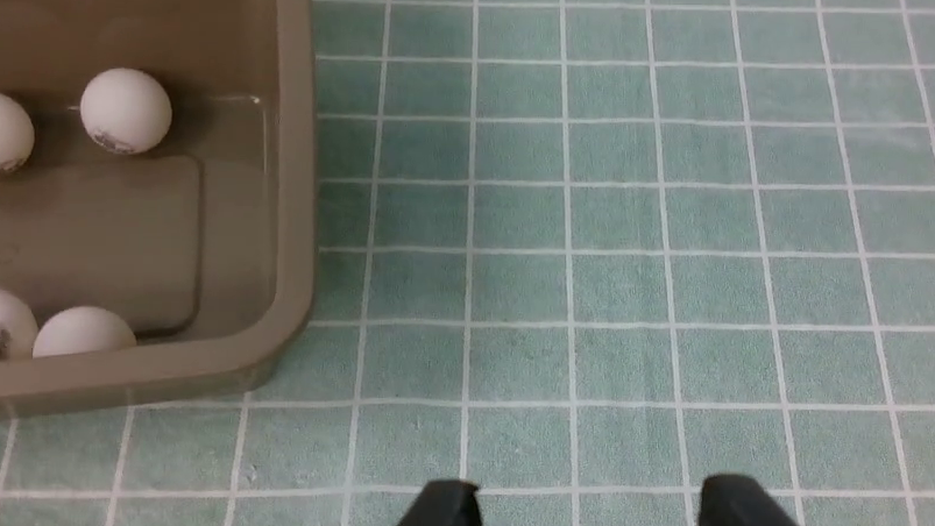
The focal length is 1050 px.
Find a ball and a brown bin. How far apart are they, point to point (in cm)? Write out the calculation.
Ball: pixel (122, 102), depth ≈ 50.5 cm
Brown bin: pixel (164, 236), depth ≈ 50.8 cm
Offset across the image ≈ 6.6 cm
Depth offset = 50.8 − 50.5 = 0.3 cm
Distance = √(offset across the image² + depth offset²) = √(6.6² + 0.3²) = 6.6 cm
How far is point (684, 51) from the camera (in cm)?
57.8
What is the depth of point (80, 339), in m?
0.45
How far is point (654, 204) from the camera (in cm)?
52.8
